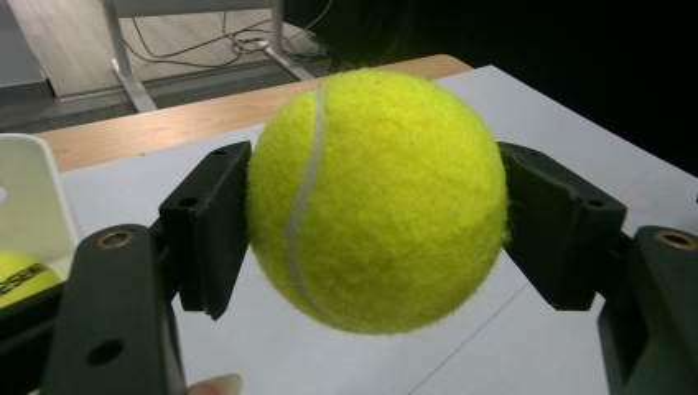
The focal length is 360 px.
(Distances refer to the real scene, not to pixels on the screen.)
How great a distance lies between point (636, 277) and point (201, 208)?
84mm

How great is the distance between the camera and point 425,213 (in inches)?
2.80

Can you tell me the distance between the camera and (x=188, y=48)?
1.96m

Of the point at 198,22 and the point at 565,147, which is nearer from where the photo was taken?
the point at 565,147

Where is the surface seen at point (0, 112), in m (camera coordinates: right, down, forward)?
(-1.285, -0.314, 1.311)

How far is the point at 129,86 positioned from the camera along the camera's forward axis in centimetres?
150.5

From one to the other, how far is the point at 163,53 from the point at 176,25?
0.39 metres

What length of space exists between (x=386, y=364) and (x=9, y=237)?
0.25 meters

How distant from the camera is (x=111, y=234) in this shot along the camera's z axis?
7.2 centimetres

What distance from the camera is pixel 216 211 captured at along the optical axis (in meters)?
0.08

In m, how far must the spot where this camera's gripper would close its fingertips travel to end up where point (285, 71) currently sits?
2.02

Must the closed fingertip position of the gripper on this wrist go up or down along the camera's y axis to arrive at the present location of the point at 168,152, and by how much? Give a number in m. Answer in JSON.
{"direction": "up", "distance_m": 0.040}

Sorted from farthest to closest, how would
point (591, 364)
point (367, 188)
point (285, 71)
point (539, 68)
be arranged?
point (285, 71), point (539, 68), point (591, 364), point (367, 188)

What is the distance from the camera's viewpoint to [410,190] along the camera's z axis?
2.79 inches

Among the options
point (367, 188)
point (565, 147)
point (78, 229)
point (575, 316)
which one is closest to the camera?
point (367, 188)

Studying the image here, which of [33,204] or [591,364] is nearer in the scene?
[33,204]

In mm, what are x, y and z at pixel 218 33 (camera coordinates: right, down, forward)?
(-794, -996, 2155)

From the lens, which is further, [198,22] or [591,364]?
[198,22]

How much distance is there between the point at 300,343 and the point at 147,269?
0.633 feet

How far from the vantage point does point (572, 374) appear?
0.25 meters

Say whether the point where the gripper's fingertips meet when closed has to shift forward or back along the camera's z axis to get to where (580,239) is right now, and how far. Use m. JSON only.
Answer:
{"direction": "back", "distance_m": 0.032}

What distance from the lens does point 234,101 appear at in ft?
1.54

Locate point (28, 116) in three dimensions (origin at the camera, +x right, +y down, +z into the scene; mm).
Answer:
(-1198, -306, 1326)

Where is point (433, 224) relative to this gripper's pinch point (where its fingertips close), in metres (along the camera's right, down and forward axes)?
(0.012, 0.010, -0.036)

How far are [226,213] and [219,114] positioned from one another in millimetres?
396

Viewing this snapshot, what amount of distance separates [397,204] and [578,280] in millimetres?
46

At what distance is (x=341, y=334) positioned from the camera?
0.806 feet
